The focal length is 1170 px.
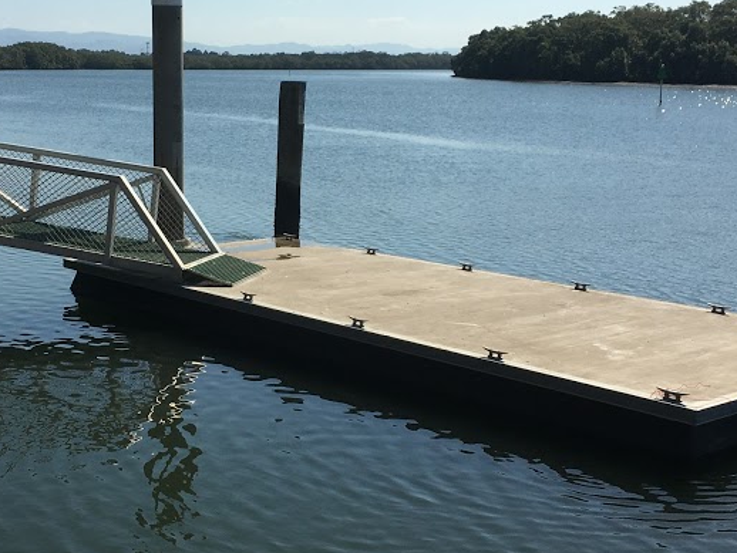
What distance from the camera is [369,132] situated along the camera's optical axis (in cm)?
5861

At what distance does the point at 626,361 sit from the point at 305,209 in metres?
18.3

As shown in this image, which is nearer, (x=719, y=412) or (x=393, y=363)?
(x=719, y=412)

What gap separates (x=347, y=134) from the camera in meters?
57.3

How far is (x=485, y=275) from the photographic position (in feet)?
47.2

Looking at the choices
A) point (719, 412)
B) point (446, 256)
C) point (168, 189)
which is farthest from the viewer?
point (446, 256)

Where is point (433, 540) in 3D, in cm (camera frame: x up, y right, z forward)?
(-178, 43, 798)

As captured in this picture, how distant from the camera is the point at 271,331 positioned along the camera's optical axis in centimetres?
1229

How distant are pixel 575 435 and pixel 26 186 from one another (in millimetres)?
6952

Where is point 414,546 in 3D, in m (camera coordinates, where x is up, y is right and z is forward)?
(-1.80, 0.30, 7.86)

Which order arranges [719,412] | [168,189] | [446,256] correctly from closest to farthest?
1. [719,412]
2. [168,189]
3. [446,256]

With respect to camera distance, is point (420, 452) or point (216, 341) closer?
point (420, 452)

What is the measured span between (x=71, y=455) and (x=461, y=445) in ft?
10.6

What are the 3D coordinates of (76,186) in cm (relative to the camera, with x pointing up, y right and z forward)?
(105, -341, 1352)

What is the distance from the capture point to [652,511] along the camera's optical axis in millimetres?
8667

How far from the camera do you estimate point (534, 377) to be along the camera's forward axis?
392 inches

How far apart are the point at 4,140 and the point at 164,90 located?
33858 millimetres

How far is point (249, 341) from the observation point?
41.2ft

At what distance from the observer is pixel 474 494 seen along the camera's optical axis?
8865 mm

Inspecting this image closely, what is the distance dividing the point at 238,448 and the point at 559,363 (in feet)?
9.43

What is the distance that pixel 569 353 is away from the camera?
420 inches

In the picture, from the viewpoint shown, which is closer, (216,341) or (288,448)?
(288,448)

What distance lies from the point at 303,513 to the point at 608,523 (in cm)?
215
